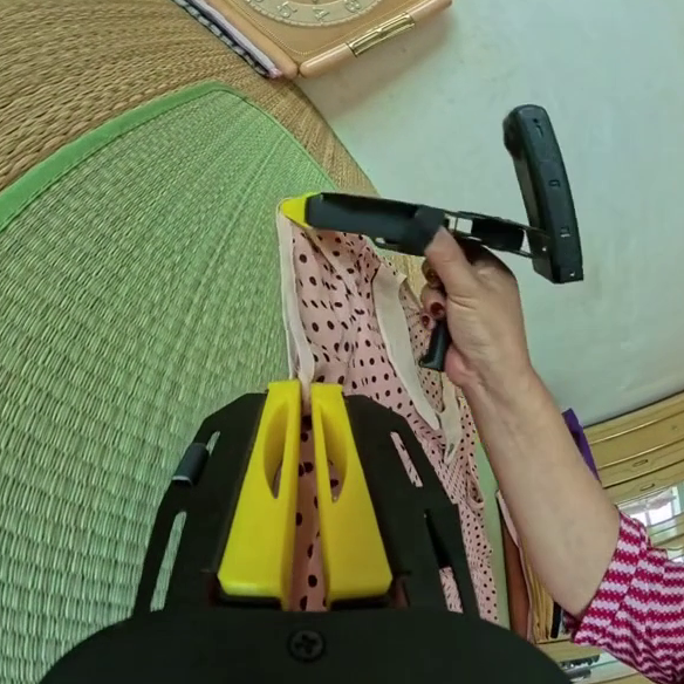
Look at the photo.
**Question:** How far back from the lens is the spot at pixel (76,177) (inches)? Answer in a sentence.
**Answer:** Seen from the camera, the spot at pixel (76,177) lies at a depth of 4.7 in.

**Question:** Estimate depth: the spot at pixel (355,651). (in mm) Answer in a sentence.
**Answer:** Measured from the camera, the spot at pixel (355,651) is 38 mm away.

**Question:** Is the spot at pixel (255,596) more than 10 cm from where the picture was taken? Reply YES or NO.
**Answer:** NO.

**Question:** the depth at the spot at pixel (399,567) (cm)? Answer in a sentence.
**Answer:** The spot at pixel (399,567) appears at a camera distance of 5.9 cm.

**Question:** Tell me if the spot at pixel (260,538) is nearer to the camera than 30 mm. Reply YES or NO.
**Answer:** NO.

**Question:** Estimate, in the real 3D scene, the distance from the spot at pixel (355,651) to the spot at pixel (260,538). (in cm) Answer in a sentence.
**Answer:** The distance separating the spot at pixel (355,651) and the spot at pixel (260,538) is roughly 3.4 cm.

